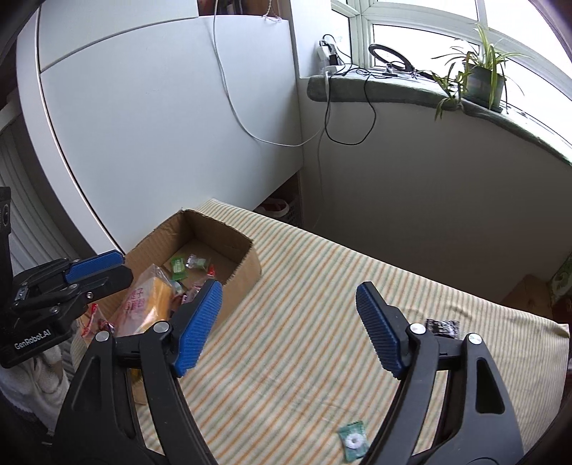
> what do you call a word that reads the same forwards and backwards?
a palindrome
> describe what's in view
Black gripper fingers with blue pads are over a table with a striped cloth, an item-filled box and a couple of small packets, with a potted plant on a windowsill behind.
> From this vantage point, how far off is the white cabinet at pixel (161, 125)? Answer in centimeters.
31.8 cm
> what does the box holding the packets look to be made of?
brown cardboard
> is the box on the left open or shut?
It's open at the top.
